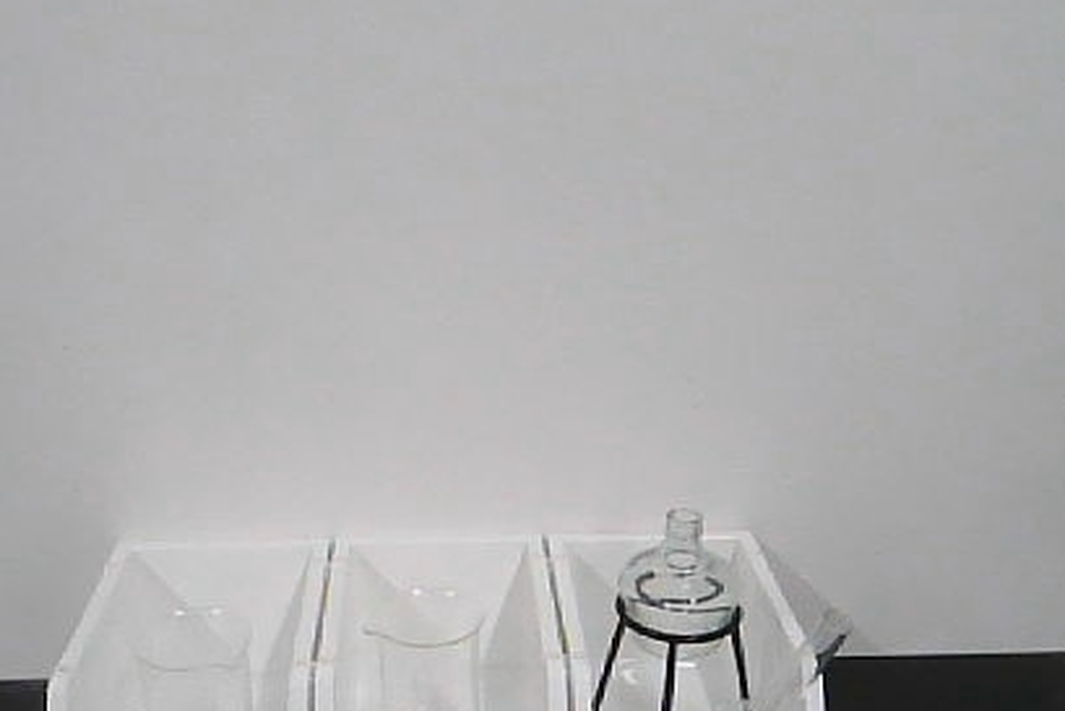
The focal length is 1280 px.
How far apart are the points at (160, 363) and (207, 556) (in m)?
0.145
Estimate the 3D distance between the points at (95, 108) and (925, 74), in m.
0.541
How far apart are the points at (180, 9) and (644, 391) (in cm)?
39.5
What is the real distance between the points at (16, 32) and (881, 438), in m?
0.644
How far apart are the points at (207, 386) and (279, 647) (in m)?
0.205
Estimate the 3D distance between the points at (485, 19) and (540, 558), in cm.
36.9
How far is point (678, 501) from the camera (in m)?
0.948
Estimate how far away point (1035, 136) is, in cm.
86.1
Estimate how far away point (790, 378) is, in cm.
91.5
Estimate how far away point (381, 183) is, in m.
0.847
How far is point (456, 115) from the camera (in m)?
0.832
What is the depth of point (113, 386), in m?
0.893
